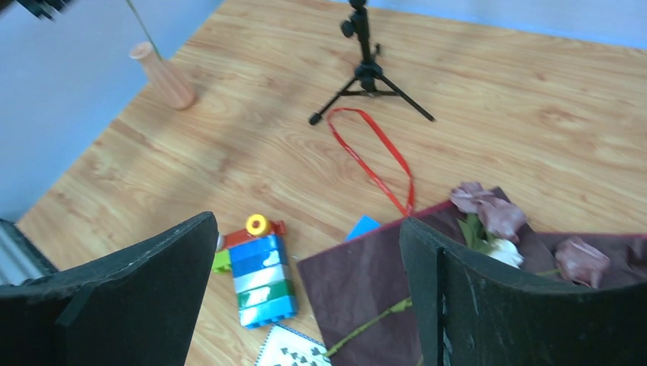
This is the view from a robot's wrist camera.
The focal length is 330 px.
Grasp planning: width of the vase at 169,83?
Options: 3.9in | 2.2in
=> 2.2in
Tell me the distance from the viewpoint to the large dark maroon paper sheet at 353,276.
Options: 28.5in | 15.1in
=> 15.1in
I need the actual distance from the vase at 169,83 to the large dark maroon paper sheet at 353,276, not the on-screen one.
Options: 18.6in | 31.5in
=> 18.6in
